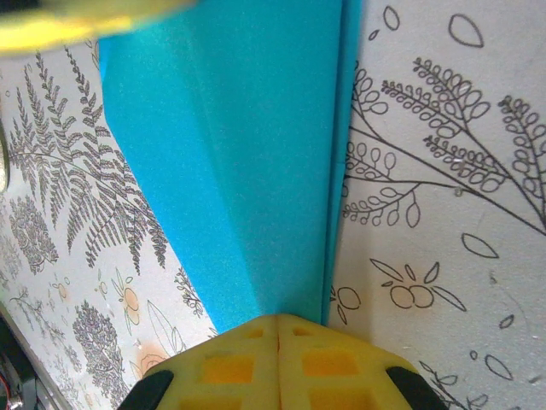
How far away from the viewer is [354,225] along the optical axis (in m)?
0.074

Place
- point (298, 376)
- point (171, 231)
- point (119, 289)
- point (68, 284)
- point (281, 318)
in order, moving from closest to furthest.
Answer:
point (298, 376), point (281, 318), point (171, 231), point (119, 289), point (68, 284)

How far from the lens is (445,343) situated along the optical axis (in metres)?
0.067

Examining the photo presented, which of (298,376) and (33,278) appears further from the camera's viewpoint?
(33,278)

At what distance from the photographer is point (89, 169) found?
144 mm

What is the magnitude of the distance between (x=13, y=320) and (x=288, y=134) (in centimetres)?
33.2

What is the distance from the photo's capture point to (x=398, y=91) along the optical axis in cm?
6.3

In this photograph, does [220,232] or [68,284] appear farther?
[68,284]

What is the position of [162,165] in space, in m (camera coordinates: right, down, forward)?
(-0.036, -0.013, 0.107)

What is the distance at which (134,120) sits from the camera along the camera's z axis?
4.38 inches

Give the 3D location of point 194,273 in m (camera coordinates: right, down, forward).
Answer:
(-0.027, 0.023, 0.112)

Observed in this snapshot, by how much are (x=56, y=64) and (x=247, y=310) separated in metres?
0.134

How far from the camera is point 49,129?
0.160m

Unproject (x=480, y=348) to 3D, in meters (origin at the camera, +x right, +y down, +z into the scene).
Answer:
(0.040, 0.028, 0.063)

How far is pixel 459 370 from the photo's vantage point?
0.219 ft

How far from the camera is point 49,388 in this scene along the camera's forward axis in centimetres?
26.0

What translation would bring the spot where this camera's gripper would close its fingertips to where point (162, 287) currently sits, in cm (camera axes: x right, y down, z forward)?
(-4.5, -0.4, 3.4)

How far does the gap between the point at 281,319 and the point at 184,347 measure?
6.0 centimetres

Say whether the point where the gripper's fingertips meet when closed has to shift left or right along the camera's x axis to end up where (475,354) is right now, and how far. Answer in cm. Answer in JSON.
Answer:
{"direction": "right", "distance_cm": 3.8}

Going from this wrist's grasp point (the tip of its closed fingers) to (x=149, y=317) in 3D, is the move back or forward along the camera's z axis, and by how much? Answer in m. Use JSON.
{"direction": "forward", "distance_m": 0.045}

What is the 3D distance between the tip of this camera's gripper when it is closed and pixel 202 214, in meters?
0.041

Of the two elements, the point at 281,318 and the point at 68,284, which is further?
the point at 68,284

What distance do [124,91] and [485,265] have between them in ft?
0.371

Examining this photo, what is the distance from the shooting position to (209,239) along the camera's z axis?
101 millimetres

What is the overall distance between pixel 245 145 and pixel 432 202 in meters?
0.044

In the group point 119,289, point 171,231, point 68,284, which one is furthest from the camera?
point 68,284

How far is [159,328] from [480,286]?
0.390ft
